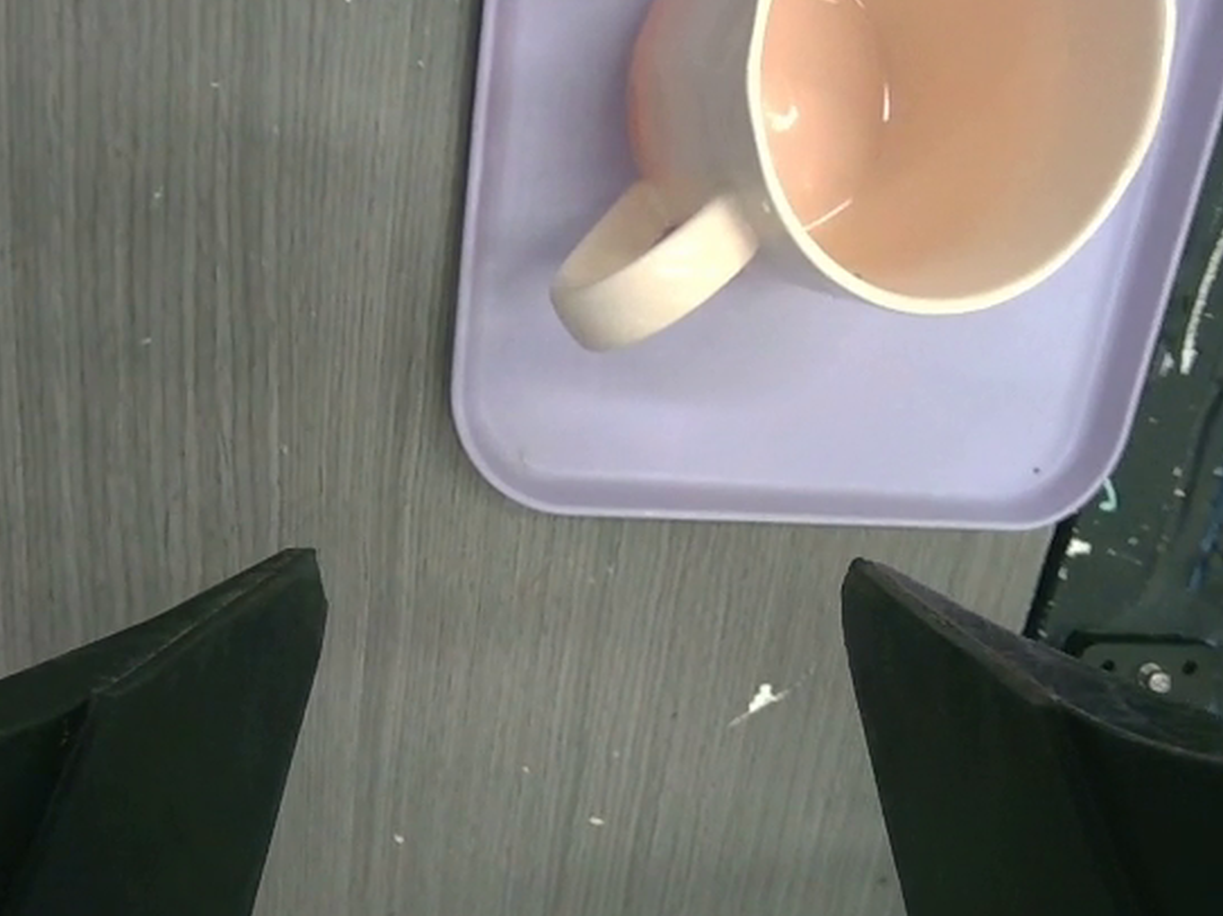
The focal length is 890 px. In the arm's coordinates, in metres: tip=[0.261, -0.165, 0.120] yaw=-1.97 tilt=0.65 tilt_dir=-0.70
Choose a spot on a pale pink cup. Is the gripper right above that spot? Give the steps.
Pale pink cup: at (912, 111)
Going straight down, the gripper lands at: (504, 435)
Error right in the image ≈ 0.107 m
Error up in the image ≈ 0.086 m
Image right, in the arm's axes = (cos(yaw), sin(yaw)) = (cos(-1.97), sin(-1.97)) = (-0.389, -0.921)
Image up, in the arm's axes = (-sin(yaw), cos(yaw)) = (0.921, -0.389)
Move = error right × image right + error up × image up = 0.107 × (-0.389, -0.921) + 0.086 × (0.921, -0.389) = (0.038, -0.132) m
Target = tip + move = (0.261, -0.165) + (0.038, -0.132) = (0.299, -0.297) m
Distance to move = √(0.038² + (-0.132)²) = 0.137 m
Lined up (within 0.02 m)? 0.137 ≥ 0.02, so no
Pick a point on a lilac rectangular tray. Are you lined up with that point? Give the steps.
Lilac rectangular tray: at (790, 404)
Going straight down, the gripper lands at: (504, 435)
Error right in the image ≈ 0.088 m
Error up in the image ≈ 0.005 m
Image right, in the arm's axes = (cos(yaw), sin(yaw)) = (cos(-1.97), sin(-1.97)) = (-0.389, -0.921)
Image up, in the arm's axes = (-sin(yaw), cos(yaw)) = (0.921, -0.389)
Move = error right × image right + error up × image up = 0.088 × (-0.389, -0.921) + 0.005 × (0.921, -0.389) = (-0.030, -0.083) m
Target = tip + move = (0.261, -0.165) + (-0.030, -0.083) = (0.231, -0.248) m
Distance to move = √((-0.030)² + (-0.083)²) = 0.088 m
Lined up (within 0.02 m)? 0.088 ≥ 0.02, so no
